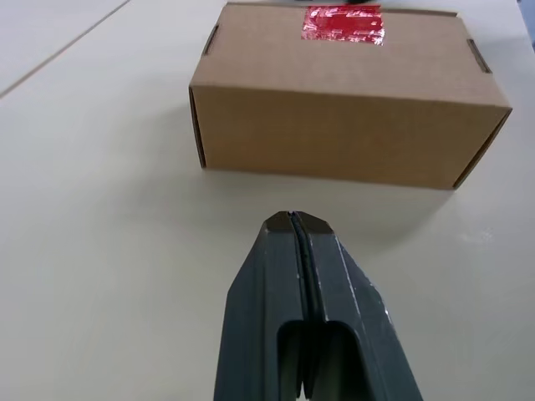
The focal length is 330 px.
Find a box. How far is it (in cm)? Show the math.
Pixel: (347, 95)
Endpoints: (192, 77), (509, 105)
Span in the image = sqrt((509 - 192)**2 + (105 - 77)**2) = 318 px
Real span ~ 15.6 cm
Depth = focal length * real span / span in the image = 330 * 15.6 / 318 = 16.2 cm
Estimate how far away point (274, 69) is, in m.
0.17
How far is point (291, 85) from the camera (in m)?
0.16
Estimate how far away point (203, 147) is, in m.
0.19
